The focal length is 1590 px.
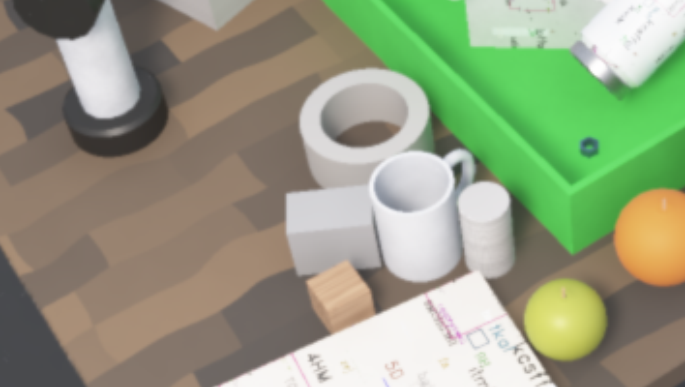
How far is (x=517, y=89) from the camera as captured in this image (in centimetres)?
141.4

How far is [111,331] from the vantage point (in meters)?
1.306

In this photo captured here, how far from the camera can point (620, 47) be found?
1.324 metres

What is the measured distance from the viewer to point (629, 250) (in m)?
1.220

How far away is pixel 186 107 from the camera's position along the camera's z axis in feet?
4.799

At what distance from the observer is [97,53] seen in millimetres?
1362

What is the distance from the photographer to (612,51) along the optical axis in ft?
4.348

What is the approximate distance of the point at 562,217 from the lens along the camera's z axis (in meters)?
1.268

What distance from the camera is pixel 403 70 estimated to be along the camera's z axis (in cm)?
142.8
